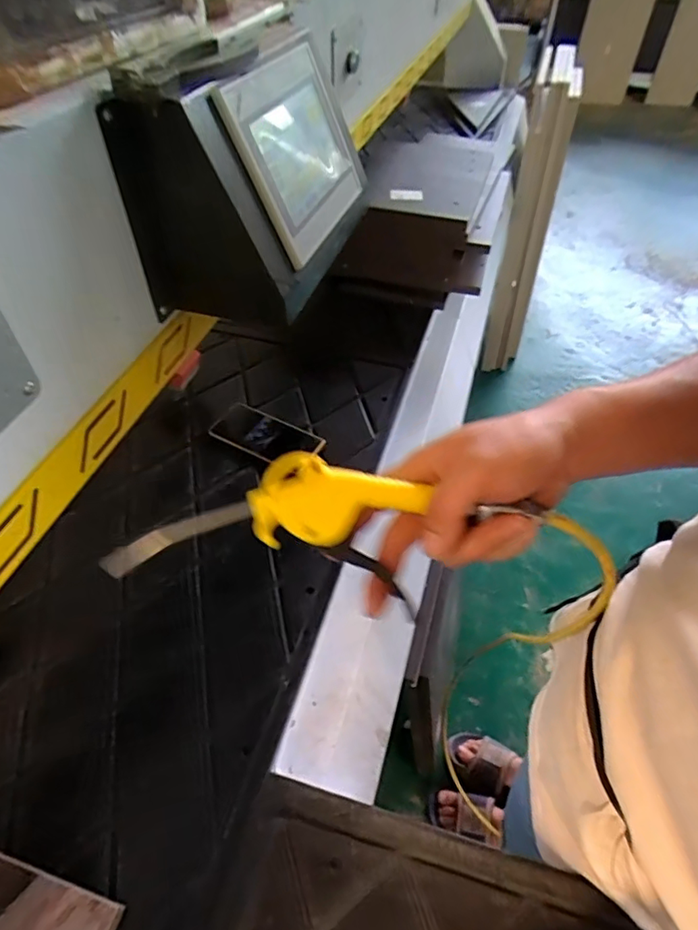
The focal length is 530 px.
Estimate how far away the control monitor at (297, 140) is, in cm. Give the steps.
Edge pixels: (256, 64), (335, 228)
Actual size ≈ 18.2 cm
Apparent size = √((335 - 256)² + (228 - 64)²) = 182 px
Depth = focal length × actual size / apparent size = 530 × 18.2 / 182 = 53.0 cm
